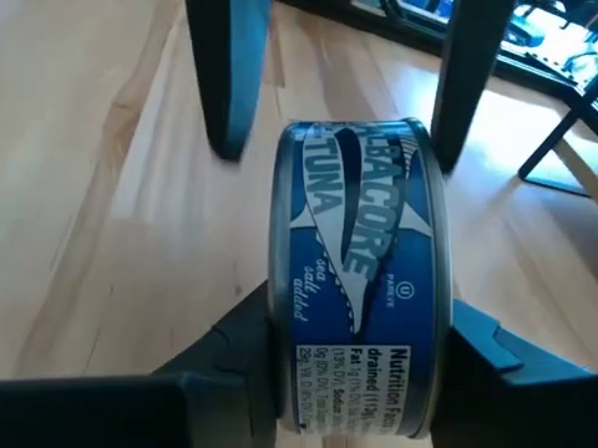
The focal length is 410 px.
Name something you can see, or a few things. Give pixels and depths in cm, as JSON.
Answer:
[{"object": "tuna can", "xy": [360, 330], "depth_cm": 7.4}]

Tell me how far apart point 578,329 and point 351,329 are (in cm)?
21.4

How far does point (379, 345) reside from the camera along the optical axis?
0.244 ft

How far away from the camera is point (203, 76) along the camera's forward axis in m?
0.092

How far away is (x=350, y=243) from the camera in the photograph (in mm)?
74

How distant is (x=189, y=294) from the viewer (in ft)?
0.525

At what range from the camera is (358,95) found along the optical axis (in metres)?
0.334

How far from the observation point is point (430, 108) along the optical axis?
14.38 inches

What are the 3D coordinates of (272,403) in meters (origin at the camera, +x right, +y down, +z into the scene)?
(-0.005, 0.034, 0.076)

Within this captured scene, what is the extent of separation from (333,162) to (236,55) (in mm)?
37

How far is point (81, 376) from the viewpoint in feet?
0.421

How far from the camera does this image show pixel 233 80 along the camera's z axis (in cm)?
9.4

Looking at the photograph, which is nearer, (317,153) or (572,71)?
(317,153)

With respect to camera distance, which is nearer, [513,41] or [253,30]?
[253,30]

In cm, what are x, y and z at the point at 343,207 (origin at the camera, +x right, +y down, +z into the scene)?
(0.8, -0.3, 7.6)

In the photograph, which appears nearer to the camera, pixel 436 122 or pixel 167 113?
pixel 436 122

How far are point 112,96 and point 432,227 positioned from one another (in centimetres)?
21.3

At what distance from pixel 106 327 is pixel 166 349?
22mm
